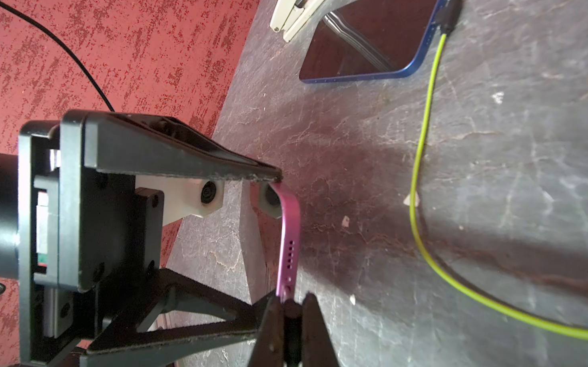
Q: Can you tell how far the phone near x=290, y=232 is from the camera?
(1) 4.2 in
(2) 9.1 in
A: (1)
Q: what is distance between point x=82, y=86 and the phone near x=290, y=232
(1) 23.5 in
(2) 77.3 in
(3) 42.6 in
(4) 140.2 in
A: (1)
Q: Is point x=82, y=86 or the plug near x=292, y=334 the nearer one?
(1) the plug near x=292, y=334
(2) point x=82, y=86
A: (1)
